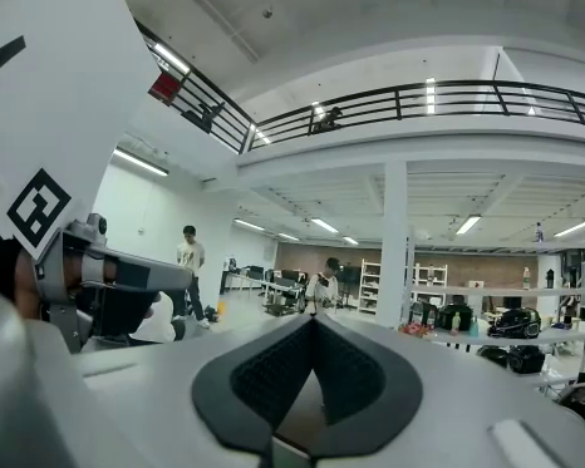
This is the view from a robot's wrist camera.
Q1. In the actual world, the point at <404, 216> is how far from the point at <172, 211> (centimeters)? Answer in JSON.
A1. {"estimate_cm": 365}

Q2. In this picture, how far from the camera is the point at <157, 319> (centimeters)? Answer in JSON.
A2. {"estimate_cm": 144}

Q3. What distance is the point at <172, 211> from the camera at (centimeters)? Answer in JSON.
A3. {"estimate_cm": 324}

